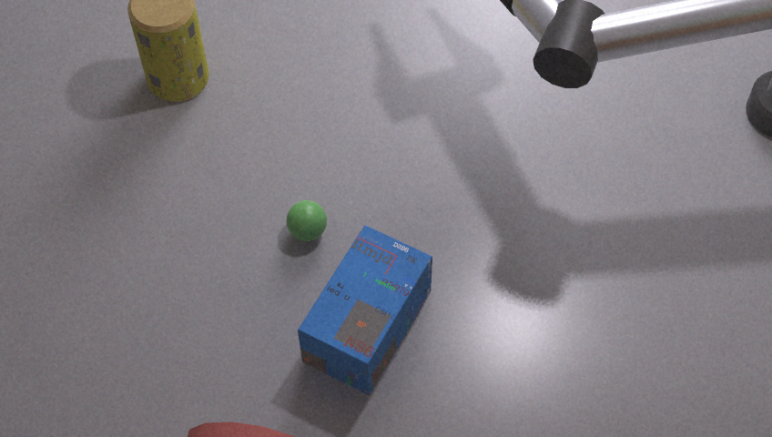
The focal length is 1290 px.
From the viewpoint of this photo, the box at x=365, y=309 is 1.2 m away.
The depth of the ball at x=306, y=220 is 1.2 m.
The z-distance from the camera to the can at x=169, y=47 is 1.3 m.
